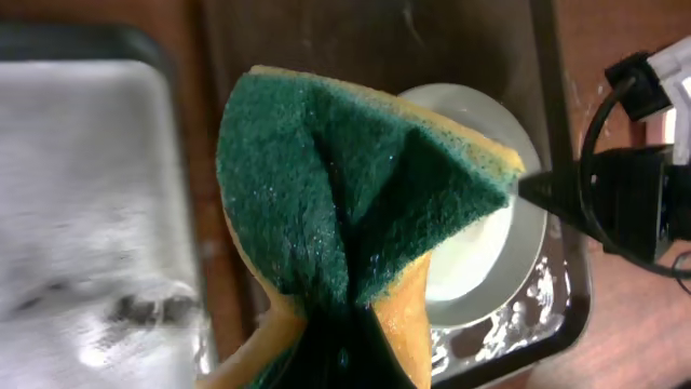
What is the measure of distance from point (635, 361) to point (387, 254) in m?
0.436

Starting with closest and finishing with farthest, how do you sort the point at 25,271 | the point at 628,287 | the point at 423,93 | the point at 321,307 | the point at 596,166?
the point at 321,307, the point at 25,271, the point at 596,166, the point at 423,93, the point at 628,287

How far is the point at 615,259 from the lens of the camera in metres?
0.358

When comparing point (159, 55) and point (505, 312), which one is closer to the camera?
point (159, 55)

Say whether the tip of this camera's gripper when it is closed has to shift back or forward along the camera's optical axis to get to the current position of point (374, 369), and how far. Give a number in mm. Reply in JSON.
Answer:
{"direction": "back", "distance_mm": 35}

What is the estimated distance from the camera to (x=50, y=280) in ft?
0.644

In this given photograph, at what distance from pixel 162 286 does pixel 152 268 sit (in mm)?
13

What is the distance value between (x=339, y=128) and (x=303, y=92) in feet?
0.048

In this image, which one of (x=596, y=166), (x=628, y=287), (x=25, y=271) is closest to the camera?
(x=25, y=271)

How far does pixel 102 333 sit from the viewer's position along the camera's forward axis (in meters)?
0.203

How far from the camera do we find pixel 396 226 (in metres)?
0.088

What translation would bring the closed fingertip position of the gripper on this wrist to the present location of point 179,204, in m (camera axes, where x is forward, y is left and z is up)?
(0.123, 0.104, 0.028)

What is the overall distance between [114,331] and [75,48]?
16.2 cm

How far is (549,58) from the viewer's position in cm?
32.5

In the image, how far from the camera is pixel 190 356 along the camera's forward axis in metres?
0.217

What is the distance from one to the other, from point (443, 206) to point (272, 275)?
0.047 m

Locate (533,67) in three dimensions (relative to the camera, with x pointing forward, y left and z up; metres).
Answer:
(0.323, -0.174, 0.118)

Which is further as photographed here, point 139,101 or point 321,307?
point 139,101

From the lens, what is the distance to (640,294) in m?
0.370

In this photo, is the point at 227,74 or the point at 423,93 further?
the point at 423,93

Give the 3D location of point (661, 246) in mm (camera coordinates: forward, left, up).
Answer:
(206, -186, -31)

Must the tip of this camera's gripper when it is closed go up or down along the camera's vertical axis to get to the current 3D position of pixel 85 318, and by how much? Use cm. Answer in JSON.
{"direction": "down", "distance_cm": 3.8}

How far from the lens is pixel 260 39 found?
0.241 m

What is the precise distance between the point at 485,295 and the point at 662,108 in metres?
0.180

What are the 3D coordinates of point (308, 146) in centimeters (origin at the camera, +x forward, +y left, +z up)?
(9.4, 1.0, 1.3)

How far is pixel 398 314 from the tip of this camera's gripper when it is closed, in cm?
1.6

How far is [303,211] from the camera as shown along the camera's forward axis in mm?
90
